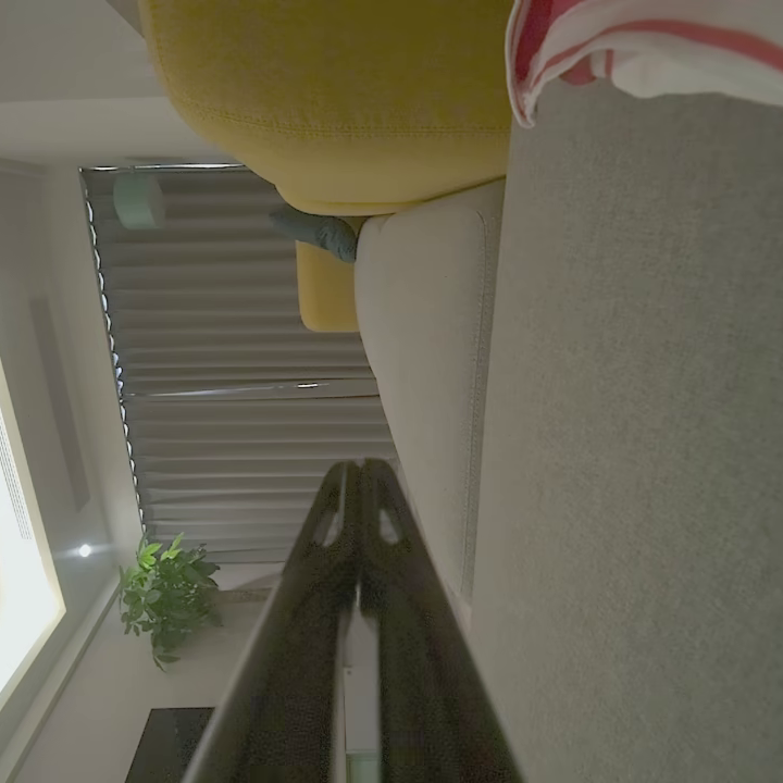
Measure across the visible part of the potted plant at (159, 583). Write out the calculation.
Physical size ~ 65.9 cm
Edges: (137, 556), (198, 628)
Size in pixels = sqrt((198 - 137)**2 + (628 - 556)**2) = 94 px
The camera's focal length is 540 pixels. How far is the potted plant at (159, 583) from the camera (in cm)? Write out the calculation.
Distance = focal length * physical size / size in pixels = 540 * 65.9 / 94 = 378.6 cm
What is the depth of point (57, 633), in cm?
355.9
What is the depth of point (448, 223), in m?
0.688
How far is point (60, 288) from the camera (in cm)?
356.6
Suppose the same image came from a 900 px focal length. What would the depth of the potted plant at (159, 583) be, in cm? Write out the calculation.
Distance = focal length * physical size / size in pixels = 900 * 65.9 / 94 = 631.0 cm
